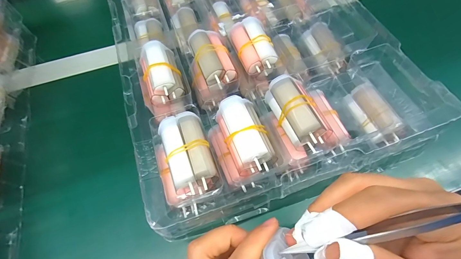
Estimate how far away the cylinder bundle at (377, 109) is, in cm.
26.5
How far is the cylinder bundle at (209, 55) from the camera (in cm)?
26.8
